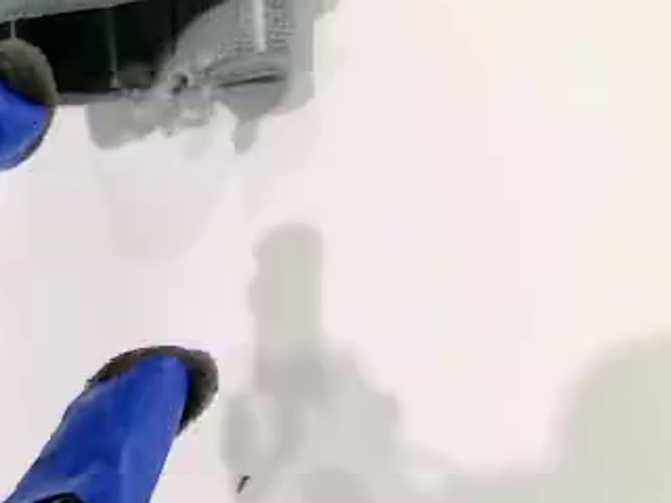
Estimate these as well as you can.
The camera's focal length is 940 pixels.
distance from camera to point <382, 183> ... 19.6 cm
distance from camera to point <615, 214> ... 18.5 cm
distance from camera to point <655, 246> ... 18.3 cm
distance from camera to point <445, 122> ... 19.3 cm
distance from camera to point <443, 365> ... 19.4 cm
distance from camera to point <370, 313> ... 19.8 cm
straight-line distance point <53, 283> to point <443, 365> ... 9.3 cm
